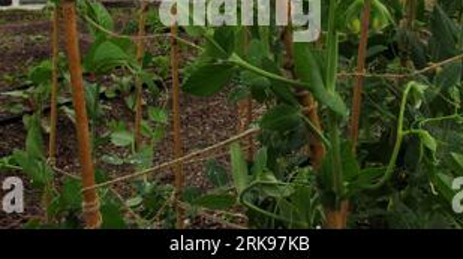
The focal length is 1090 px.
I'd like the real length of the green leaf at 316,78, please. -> Lengthwise, the green leaf at 316,78 comes in at around 2.4 inches.
